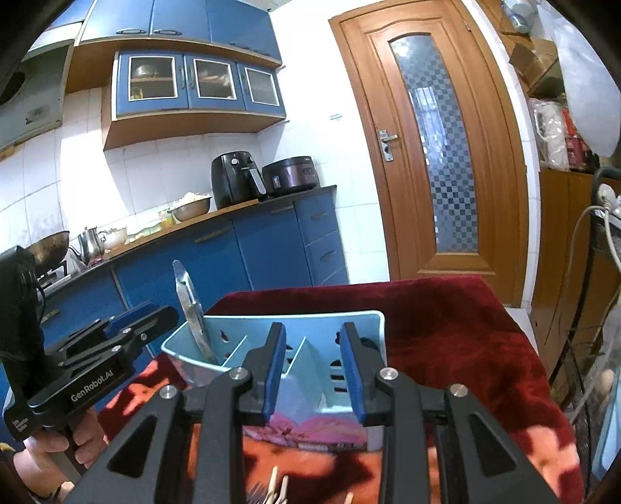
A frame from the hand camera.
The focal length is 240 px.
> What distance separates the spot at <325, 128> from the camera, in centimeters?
126.3 centimeters
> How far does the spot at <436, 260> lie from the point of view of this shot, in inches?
48.2 inches
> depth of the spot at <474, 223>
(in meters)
1.032 meters
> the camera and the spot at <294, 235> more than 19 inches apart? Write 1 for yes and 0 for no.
1
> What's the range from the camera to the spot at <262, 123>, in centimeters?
131.5 centimeters
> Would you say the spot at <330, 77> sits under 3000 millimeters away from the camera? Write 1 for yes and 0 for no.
1
